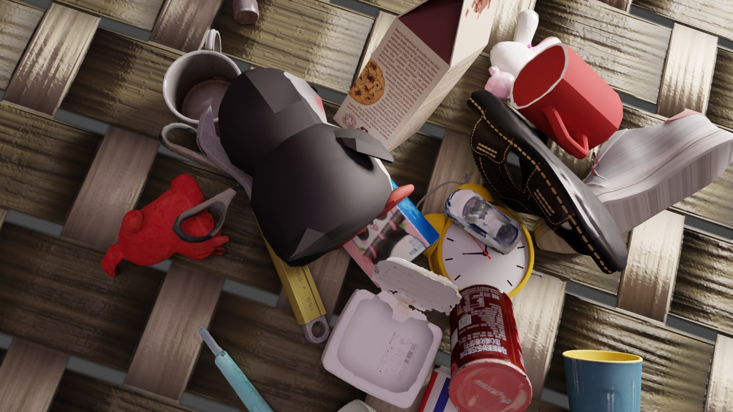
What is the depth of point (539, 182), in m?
0.511
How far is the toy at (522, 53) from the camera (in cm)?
64.7
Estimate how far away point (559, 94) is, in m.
0.547
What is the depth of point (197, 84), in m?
0.554
